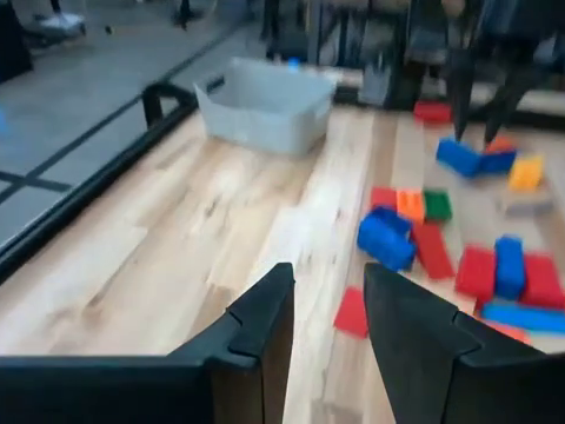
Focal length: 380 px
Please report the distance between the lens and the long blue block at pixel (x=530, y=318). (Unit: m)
0.341 m or so.
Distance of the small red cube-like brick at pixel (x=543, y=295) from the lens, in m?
The depth is 0.346 m.
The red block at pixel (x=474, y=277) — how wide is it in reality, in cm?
I'd put it at 3.4 cm.
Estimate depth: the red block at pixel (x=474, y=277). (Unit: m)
That's 0.360 m.
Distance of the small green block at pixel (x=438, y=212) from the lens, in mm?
456 mm or so.
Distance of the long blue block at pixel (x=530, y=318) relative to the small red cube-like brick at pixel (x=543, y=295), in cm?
Roughly 2.5 cm in a straight line.
